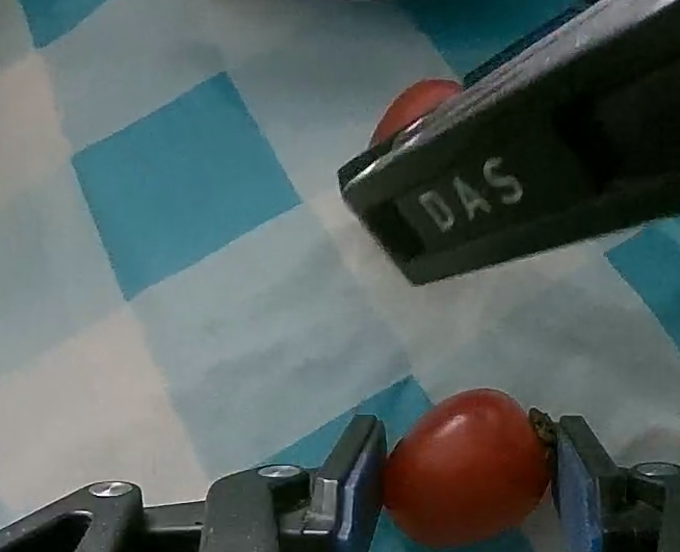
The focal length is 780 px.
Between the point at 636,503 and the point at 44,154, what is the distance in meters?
0.201

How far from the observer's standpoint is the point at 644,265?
18.2 cm

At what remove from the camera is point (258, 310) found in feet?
0.645

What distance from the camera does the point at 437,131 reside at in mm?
94

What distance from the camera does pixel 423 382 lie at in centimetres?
18.1

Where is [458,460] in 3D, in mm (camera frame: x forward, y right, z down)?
(139, 21, 34)

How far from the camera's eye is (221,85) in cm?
23.0

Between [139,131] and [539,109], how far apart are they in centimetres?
17.5

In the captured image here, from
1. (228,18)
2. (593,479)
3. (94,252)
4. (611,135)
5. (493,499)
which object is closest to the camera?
(611,135)

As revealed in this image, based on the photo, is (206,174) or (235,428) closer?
(235,428)

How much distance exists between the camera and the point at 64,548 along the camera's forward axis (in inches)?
3.69

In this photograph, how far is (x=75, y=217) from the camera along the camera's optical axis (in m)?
0.220

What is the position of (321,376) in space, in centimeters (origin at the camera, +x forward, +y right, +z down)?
(18.6, -0.5, 2.4)

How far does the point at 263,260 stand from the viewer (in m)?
0.203

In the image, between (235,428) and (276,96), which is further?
(276,96)

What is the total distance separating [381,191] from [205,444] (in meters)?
0.097

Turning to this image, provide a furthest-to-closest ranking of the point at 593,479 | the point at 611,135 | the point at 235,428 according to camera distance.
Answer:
1. the point at 235,428
2. the point at 593,479
3. the point at 611,135

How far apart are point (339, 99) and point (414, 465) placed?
0.117m

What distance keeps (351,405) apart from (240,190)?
6.9cm

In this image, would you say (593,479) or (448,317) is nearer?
(593,479)

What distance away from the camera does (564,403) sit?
0.172 metres

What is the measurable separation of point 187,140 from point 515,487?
0.139 m

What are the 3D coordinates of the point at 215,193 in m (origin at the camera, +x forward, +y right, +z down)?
(0.214, -0.035, -0.022)
